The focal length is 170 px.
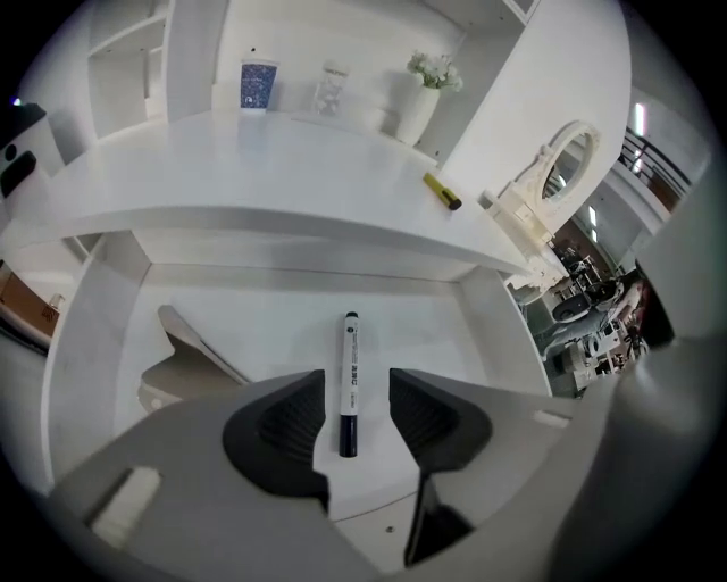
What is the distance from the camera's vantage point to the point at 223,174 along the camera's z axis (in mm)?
89

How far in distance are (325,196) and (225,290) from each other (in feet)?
0.533

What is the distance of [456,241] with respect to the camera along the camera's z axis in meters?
0.140

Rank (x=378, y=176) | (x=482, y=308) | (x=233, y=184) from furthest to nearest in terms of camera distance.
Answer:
(x=482, y=308), (x=378, y=176), (x=233, y=184)

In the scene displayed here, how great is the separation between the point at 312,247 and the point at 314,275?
0.158 ft

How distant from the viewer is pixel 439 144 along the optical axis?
15.39 inches

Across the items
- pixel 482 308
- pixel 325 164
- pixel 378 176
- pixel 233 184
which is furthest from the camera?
pixel 482 308

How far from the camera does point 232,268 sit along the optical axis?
0.622 ft

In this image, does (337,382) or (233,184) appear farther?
(337,382)

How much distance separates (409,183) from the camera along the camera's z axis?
190mm

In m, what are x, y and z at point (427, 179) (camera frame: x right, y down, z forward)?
(0.106, -0.165, 0.224)

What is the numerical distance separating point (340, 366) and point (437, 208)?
0.207 meters

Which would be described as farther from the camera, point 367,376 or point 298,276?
point 298,276

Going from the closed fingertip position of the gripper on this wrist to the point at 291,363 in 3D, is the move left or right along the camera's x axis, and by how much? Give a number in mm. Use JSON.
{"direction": "left", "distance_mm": 76}

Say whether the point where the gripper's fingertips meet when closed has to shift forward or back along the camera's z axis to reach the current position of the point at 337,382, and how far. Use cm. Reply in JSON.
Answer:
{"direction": "forward", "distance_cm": 5.6}

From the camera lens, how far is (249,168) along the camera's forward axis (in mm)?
101

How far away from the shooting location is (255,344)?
157mm

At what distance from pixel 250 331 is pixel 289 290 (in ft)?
0.221

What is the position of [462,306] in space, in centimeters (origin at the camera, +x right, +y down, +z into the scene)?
(20.3, 3.7, 29.9)

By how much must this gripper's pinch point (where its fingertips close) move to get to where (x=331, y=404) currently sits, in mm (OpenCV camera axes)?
(-35, 64, 41)

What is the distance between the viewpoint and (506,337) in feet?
0.759

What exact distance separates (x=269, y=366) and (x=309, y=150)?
233 mm

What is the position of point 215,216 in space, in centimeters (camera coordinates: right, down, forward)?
(-7.9, -3.9, 7.5)

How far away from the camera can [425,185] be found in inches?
8.38

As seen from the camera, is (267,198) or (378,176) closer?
(267,198)

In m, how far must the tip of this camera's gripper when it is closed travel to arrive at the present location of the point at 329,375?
0.079

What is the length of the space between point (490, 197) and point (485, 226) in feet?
2.635
